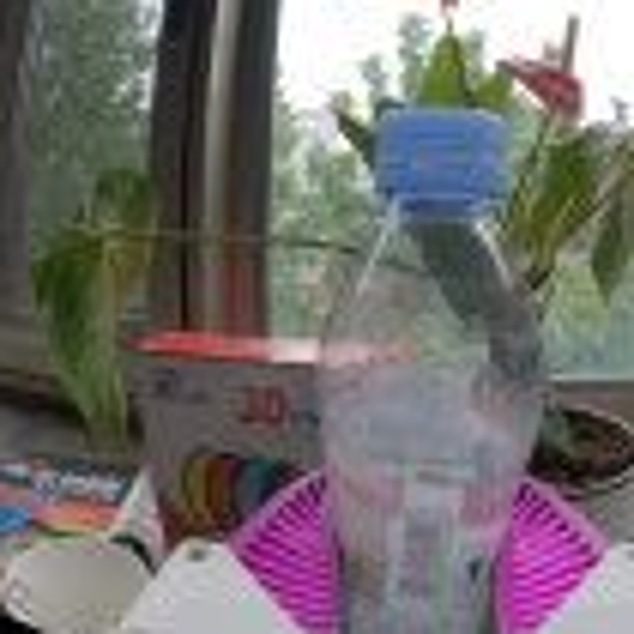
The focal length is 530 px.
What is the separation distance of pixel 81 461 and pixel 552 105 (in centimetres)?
60.6

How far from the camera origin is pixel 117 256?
15.46 inches

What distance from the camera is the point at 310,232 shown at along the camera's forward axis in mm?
706

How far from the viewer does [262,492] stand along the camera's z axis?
15.53 inches

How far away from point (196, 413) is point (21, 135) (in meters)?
0.67

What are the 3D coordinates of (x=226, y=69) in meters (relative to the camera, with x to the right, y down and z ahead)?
(-0.128, -0.312, 0.624)

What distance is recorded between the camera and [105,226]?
1.228 feet

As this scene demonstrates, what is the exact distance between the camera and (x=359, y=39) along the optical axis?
2.102 ft

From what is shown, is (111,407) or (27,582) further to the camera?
(111,407)

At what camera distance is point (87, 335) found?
36.2cm

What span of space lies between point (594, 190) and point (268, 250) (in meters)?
0.47

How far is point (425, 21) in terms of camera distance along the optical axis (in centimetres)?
61.6

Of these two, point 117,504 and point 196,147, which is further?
point 196,147

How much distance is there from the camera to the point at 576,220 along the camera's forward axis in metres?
0.35

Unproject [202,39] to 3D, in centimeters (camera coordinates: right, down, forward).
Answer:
(-15.4, -32.9, 57.1)

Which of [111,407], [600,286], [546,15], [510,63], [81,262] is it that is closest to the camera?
[510,63]

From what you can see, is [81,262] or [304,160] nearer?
[81,262]

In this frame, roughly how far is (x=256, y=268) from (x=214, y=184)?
135 mm

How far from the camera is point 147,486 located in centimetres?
55.4

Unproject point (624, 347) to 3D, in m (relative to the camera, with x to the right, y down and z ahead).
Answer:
(0.429, 0.051, 0.655)

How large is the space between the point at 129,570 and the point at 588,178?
1.353ft

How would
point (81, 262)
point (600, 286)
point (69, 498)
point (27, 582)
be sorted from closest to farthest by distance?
point (27, 582)
point (600, 286)
point (81, 262)
point (69, 498)

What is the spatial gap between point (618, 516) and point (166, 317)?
21.03 inches
